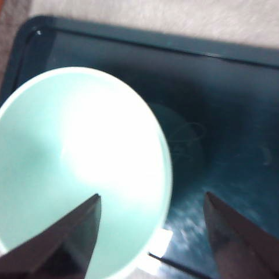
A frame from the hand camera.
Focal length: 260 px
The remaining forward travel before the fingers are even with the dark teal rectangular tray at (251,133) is 5.4 centimetres.
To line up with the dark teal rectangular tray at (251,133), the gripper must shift right.
